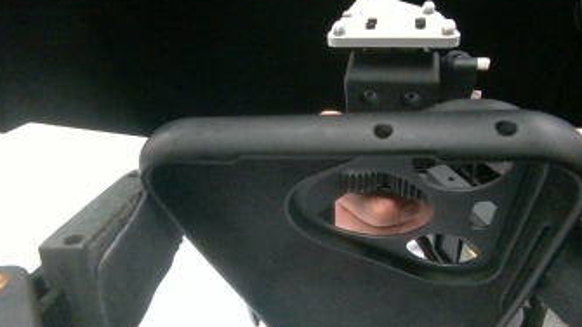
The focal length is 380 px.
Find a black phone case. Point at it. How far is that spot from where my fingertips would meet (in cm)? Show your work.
Where the fingertips would meet: pixel (333, 179), depth ≈ 11.4 cm
Black phone case: pixel (355, 301), depth ≈ 8.8 cm
Ahead = object depth − fingertip depth = 8.8 − 11.4 = -2.6 cm
Right of the fingertips ≈ 0.3 cm
Down from the fingertips ≈ 2.7 cm
Distance = √(ahead² + right² + down²) = √((-2.6)² + 0.3² + 2.7²) = 3.8 cm
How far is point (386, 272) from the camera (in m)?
0.082
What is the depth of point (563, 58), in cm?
107.3
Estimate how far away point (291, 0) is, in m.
1.082
